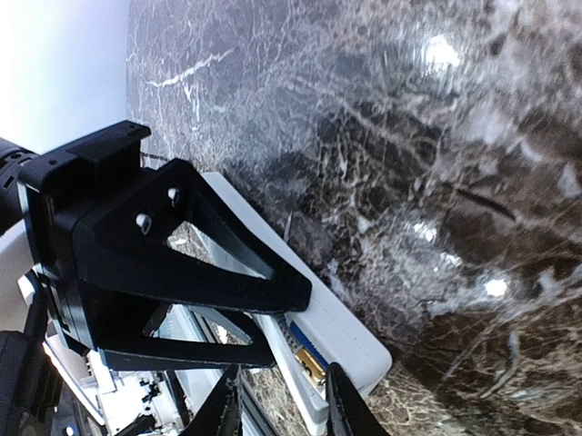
For this image, determine the depth of the remote control @ (364, 336). Roughly is fine.
10 cm

Is the distance from the camera to pixel (212, 24) greater than the distance to the blue battery @ (305, 341)? Reply YES or NO.
YES

Checking: how far is the blue battery @ (305, 341) from the remote control @ (364, 336)? Roughly is fine.
2 cm

Say the depth of pixel (422, 124). Roughly is fine.
7 cm

which is nearer, pixel (219, 320) or pixel (314, 38)
pixel (314, 38)

Is pixel (218, 344) less than 30 cm from the camera? Reply YES or NO.
YES

depth of pixel (46, 135)
Roughly is fine.
55 cm

